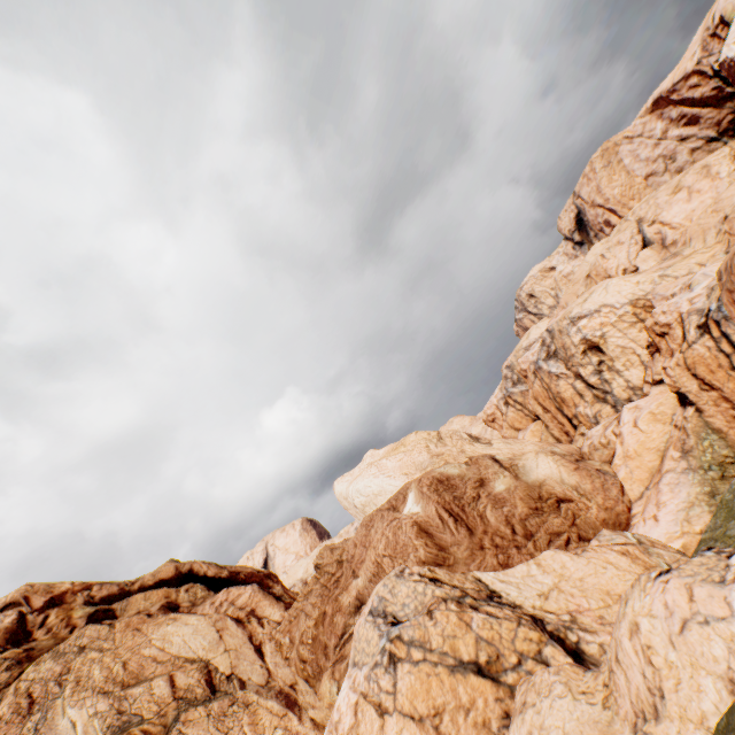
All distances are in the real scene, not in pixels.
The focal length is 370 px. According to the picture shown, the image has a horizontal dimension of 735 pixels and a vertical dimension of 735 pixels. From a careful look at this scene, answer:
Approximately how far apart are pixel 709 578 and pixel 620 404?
3318 cm

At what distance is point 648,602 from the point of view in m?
10.4

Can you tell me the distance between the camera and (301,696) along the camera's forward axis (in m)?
20.2

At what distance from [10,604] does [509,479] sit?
34.0m

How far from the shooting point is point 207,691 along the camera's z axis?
62.7ft

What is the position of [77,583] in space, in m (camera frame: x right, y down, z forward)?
(-21.08, 15.74, 26.72)

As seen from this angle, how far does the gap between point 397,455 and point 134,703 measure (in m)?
25.3

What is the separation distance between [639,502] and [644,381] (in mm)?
10648

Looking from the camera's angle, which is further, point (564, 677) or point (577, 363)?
point (577, 363)

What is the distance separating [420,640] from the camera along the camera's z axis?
16.0 metres

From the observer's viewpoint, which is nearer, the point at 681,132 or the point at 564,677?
the point at 564,677

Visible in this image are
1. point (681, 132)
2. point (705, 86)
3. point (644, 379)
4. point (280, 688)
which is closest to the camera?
point (280, 688)

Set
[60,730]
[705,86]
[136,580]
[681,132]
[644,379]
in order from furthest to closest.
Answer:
1. [681,132]
2. [705,86]
3. [644,379]
4. [136,580]
5. [60,730]

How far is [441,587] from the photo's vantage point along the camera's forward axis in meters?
18.5

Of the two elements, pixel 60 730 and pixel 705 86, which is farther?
pixel 705 86

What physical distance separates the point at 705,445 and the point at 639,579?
16.1m

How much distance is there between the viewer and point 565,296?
66.3m

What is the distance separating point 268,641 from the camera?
23.6 m

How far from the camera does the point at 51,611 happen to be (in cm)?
2445

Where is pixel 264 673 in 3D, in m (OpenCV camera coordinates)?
(-5.94, 17.70, 21.25)

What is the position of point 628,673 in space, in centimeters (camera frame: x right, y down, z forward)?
(735, 861, 1034)

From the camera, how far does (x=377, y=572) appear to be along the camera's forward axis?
71.6 ft

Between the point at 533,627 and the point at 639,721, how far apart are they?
22.5 feet
